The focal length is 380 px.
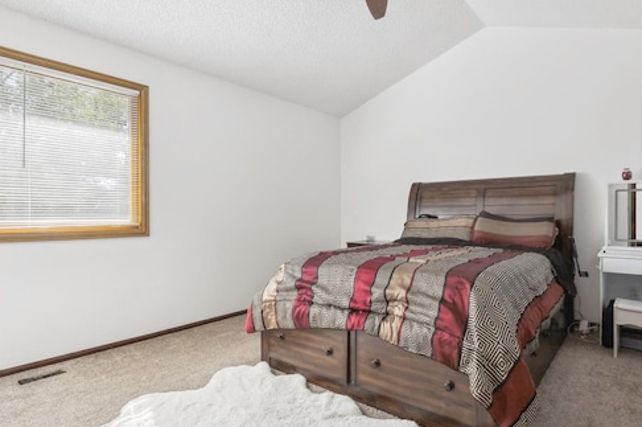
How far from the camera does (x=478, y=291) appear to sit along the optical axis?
167cm

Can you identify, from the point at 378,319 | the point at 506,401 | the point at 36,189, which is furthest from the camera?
the point at 36,189

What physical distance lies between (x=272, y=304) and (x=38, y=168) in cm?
199

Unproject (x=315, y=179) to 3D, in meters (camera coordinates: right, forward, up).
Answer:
(-0.06, 4.99, 0.43)

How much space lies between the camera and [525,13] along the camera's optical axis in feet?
11.1

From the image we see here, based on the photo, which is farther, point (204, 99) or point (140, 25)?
point (204, 99)

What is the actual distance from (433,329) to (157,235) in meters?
2.69

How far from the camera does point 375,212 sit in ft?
16.3

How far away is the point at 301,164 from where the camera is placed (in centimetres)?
483

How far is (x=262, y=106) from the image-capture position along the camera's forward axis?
4.41 metres

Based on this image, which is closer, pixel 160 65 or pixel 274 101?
pixel 160 65

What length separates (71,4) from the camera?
284 centimetres

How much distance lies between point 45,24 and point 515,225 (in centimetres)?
396

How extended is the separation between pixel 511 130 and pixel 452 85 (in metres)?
0.87

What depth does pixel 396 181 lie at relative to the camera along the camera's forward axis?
474 centimetres

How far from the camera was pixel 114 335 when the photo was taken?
3244 millimetres

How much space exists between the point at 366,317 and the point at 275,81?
9.91 ft

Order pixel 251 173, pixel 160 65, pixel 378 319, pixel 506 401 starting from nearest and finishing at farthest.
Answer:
pixel 506 401 < pixel 378 319 < pixel 160 65 < pixel 251 173

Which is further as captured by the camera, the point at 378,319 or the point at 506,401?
the point at 378,319

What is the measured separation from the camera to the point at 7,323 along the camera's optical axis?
2774 millimetres

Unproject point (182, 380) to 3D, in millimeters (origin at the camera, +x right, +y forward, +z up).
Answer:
(-864, 2503, -1060)

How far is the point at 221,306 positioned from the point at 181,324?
440 millimetres

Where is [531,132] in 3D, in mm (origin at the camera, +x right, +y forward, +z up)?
(2113, 3687, 806)
